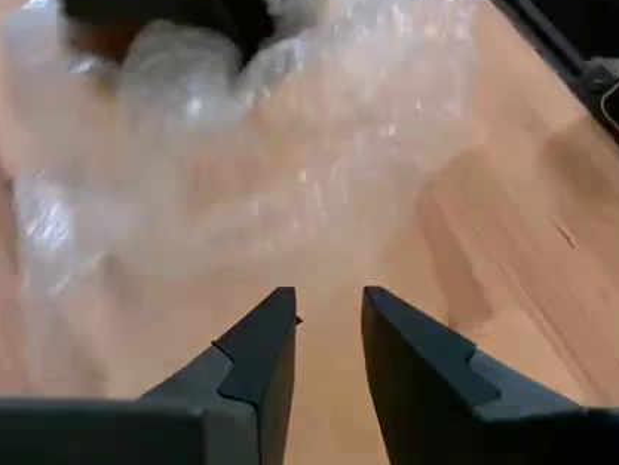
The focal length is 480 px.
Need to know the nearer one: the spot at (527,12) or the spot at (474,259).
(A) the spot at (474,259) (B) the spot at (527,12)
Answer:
(A)
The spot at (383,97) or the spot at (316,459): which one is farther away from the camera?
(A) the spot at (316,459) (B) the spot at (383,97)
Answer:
(B)
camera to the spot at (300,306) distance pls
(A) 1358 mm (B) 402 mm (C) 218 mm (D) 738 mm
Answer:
(C)
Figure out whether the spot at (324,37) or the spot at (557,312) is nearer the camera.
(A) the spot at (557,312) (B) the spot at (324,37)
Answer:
(A)
